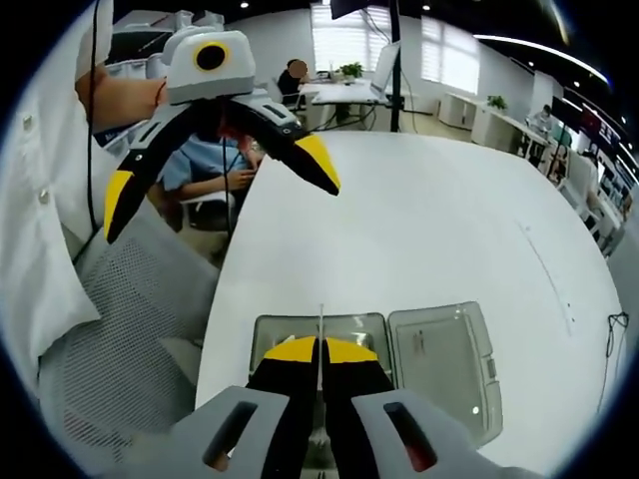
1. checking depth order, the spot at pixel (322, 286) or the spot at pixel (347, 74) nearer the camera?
The spot at pixel (322, 286)
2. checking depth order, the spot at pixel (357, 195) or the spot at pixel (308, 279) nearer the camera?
The spot at pixel (308, 279)
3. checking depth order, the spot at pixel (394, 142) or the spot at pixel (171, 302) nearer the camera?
The spot at pixel (171, 302)
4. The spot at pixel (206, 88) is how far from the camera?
Roughly 4.7 inches
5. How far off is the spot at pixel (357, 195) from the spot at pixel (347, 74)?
Roughly 118.7 inches
